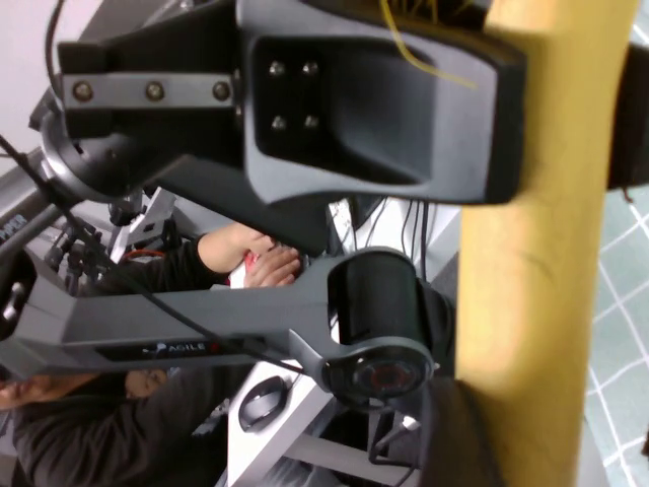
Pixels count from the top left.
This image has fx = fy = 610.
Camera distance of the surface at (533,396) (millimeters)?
110 mm
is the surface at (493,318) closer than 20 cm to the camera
Yes
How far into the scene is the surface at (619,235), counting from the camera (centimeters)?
45.1 cm
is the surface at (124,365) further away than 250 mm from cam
Yes
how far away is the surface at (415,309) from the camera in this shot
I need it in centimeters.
41.0 cm
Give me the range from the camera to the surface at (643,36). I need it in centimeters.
49.1 cm
